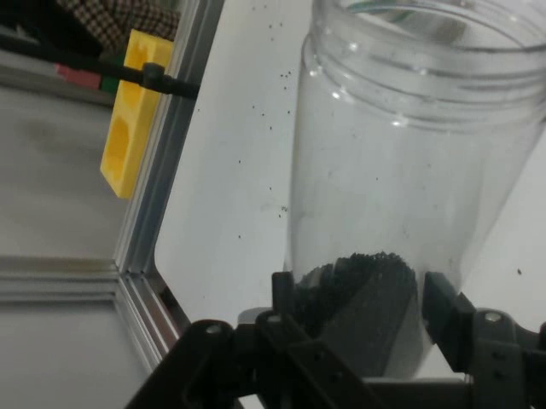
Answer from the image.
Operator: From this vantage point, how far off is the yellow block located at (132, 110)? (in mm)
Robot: 991mm
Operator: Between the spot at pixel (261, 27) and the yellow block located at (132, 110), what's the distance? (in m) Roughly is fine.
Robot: 0.47m
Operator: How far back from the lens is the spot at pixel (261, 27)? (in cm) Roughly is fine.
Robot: 60cm
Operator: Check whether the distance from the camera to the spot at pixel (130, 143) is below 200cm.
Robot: yes
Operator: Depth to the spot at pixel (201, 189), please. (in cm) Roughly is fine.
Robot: 68cm
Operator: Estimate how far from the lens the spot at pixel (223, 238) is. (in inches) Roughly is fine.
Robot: 24in
